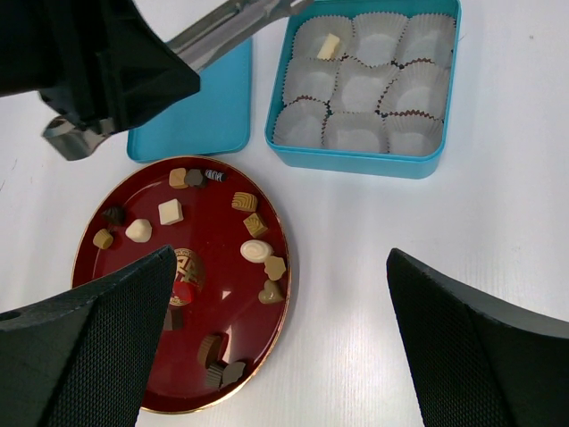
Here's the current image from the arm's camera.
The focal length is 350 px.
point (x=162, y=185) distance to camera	475 mm
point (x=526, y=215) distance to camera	340 mm
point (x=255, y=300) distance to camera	401 mm
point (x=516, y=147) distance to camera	355 mm
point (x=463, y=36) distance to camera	396 mm
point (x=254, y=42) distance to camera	482 mm
